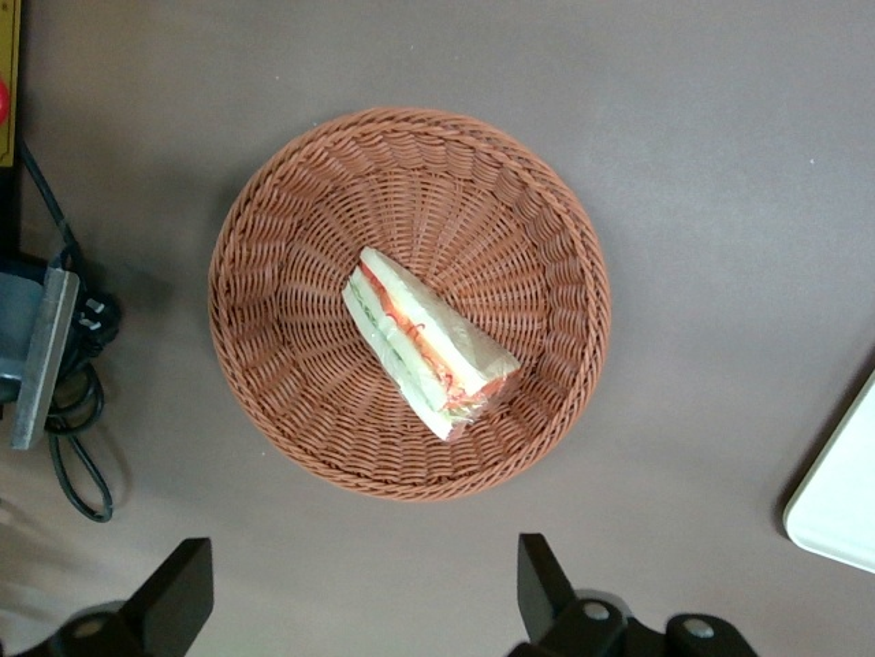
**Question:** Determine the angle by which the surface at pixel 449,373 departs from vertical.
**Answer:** approx. 50°

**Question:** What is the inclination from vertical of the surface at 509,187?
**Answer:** approx. 25°

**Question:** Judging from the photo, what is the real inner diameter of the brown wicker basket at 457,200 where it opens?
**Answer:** approx. 273 mm

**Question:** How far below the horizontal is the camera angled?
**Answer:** approx. 73°

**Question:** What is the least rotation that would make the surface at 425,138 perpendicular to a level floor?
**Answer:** approx. 27°

